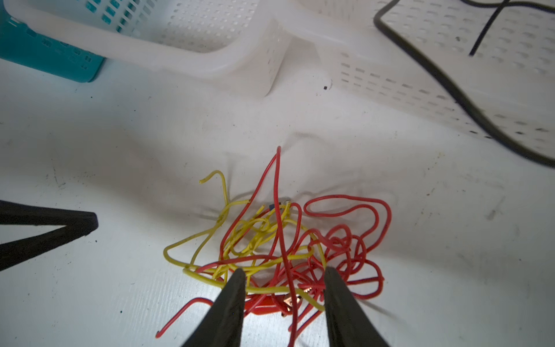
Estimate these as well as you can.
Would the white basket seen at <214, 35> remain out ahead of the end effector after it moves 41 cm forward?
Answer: no
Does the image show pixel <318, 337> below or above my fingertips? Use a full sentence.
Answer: In the image, pixel <318, 337> is below the fingertips.
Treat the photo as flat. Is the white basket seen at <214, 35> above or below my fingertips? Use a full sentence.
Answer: In the photo, the white basket seen at <214, 35> is above the fingertips.
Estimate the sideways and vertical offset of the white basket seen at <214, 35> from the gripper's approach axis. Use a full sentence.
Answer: It's 8.4 cm to the left and 11.7 cm up in the gripper's frame.
